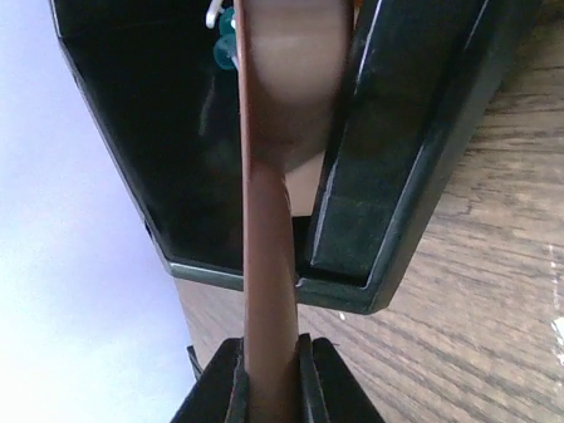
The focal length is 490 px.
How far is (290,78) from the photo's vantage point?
9.5 cm

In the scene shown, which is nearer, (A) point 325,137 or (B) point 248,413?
(B) point 248,413

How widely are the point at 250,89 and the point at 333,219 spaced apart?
3.3cm

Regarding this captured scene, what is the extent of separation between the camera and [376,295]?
12.2 centimetres

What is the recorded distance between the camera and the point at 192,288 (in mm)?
518

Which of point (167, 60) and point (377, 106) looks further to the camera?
point (167, 60)

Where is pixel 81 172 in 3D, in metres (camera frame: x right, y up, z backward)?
(-0.240, 0.047, -0.574)

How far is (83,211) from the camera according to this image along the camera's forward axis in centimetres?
58.3

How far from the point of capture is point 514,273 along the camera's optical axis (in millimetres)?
135

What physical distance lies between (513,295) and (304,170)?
0.072 m

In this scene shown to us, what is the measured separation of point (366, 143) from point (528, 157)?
5.2 cm

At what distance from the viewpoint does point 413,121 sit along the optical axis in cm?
8.7

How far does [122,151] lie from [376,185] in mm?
109

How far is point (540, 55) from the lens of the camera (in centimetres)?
10.8

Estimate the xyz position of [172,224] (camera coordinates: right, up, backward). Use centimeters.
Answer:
(-3.5, -0.4, -15.5)

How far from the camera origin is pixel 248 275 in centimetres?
9.0

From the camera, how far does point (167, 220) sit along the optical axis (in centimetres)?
15.6

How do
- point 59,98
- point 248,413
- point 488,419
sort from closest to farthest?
point 248,413, point 488,419, point 59,98

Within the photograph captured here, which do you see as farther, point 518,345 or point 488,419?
point 488,419

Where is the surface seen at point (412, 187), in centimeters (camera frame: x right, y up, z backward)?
(2.6, 0.5, -9.7)

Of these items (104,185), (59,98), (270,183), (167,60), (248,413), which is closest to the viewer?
(248,413)

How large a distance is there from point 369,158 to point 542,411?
10.1cm

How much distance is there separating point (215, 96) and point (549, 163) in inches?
5.17
